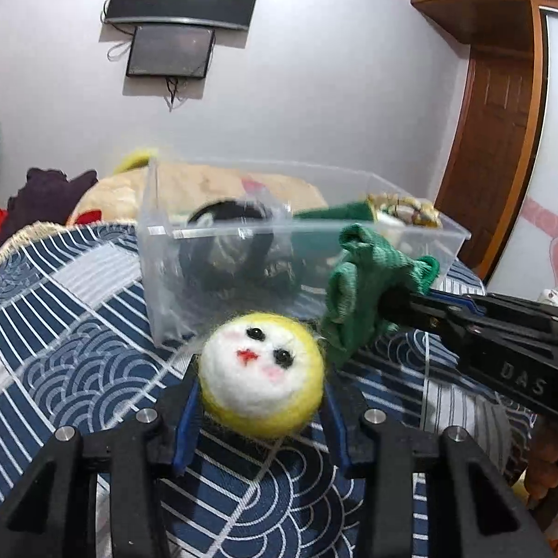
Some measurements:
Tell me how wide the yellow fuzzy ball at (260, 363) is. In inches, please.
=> 1.8 in
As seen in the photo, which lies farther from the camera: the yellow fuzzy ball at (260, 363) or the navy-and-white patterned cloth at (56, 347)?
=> the navy-and-white patterned cloth
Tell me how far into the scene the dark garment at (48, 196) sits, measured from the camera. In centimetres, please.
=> 52.1 cm
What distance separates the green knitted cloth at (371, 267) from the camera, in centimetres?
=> 13.2 cm
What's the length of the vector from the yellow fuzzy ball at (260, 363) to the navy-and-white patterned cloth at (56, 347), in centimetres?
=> 13.9 cm
